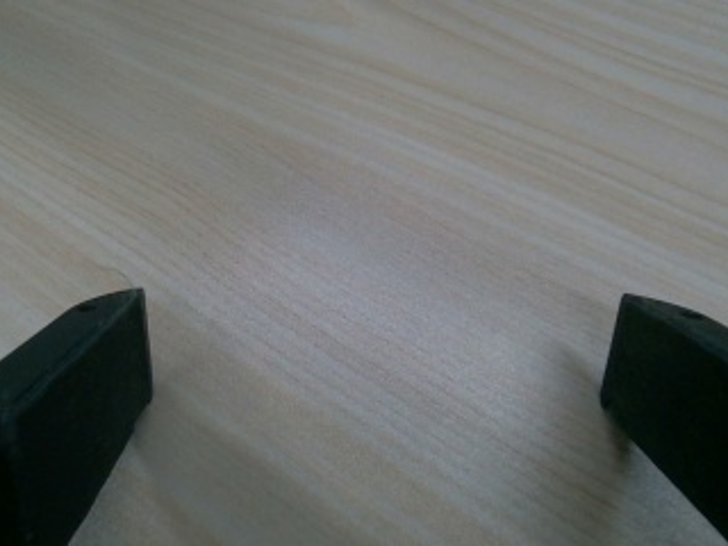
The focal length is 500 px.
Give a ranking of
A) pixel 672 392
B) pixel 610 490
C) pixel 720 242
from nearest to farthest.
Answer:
pixel 672 392 < pixel 610 490 < pixel 720 242

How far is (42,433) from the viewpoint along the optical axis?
0.176 feet

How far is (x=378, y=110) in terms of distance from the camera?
0.445ft

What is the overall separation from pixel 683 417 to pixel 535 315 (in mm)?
40

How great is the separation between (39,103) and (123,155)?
3.3cm

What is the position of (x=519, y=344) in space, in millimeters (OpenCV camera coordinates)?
(33, 15, 107)

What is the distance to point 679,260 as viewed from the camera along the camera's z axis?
120mm

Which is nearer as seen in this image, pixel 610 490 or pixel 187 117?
pixel 610 490

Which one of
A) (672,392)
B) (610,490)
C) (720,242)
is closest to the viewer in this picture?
(672,392)

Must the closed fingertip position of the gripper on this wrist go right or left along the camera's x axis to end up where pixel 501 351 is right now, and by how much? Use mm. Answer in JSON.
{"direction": "right", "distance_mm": 29}

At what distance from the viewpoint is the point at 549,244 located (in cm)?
11.9

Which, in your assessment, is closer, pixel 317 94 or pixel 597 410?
pixel 597 410

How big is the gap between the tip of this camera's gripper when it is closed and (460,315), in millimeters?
21

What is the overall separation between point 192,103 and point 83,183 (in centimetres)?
3.6

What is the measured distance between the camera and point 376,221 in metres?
0.12

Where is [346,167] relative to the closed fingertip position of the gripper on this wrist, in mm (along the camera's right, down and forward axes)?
(-5, -33, 13)

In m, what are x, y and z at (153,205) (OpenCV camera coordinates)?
(-0.051, -0.016, 0.117)

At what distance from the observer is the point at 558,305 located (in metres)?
0.11

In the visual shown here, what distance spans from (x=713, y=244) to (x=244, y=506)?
12.0 cm

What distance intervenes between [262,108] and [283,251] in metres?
0.05

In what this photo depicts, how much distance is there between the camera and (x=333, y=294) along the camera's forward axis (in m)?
0.11

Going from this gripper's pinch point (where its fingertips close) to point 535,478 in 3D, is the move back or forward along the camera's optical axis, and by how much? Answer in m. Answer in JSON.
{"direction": "back", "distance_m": 0.018}

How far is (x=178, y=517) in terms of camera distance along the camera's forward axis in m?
0.09

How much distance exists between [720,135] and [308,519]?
142mm

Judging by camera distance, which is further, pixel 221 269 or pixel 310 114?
pixel 310 114

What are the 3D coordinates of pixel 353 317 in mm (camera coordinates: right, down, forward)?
(-2, 10, 107)

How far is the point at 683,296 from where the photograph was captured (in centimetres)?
11.5
